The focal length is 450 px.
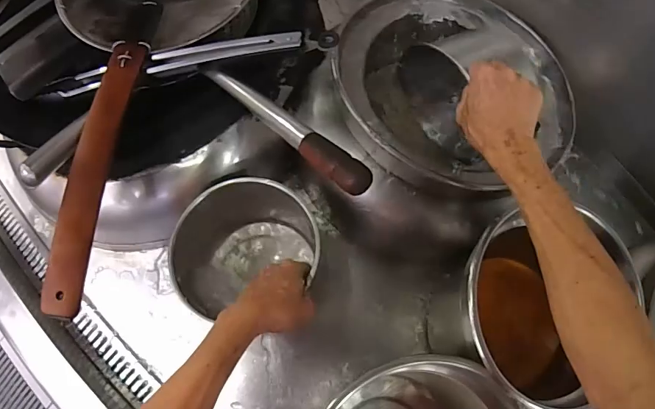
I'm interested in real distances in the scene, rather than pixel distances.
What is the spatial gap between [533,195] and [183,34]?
0.465 metres

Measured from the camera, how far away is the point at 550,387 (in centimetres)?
49.9

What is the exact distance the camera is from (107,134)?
44.5cm

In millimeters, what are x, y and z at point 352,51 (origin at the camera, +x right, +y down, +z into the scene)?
(31, -202, 568)

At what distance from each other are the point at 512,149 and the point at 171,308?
47.8 centimetres

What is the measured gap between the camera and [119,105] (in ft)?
1.529

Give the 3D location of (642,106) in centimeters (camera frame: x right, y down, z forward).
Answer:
(50.9, -18.3, 60.2)

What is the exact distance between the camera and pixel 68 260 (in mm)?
379

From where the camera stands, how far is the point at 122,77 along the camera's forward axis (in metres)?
0.483

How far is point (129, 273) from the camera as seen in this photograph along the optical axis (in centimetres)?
60.4

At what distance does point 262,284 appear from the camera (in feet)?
1.458

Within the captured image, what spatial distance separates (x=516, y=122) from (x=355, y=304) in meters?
0.333

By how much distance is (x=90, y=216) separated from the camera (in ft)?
1.326

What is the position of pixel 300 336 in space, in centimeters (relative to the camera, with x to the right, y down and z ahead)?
(-3.7, 17.6, 59.0)

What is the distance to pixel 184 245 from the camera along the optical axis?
0.522 meters
